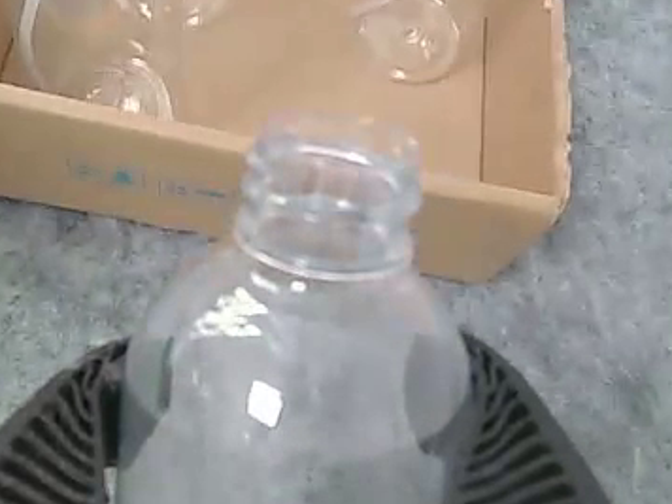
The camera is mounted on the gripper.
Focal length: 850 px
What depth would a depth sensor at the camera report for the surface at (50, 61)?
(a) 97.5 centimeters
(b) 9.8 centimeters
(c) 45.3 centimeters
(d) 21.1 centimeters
(d)
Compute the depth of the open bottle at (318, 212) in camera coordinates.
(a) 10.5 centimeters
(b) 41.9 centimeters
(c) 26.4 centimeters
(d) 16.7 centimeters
(a)
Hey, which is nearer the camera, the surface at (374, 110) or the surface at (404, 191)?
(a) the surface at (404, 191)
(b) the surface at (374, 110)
(a)
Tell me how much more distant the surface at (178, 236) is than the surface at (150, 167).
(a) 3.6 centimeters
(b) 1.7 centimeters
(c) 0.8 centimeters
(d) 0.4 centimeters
(a)
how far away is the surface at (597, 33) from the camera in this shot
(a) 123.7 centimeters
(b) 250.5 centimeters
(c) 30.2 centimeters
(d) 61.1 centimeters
(c)
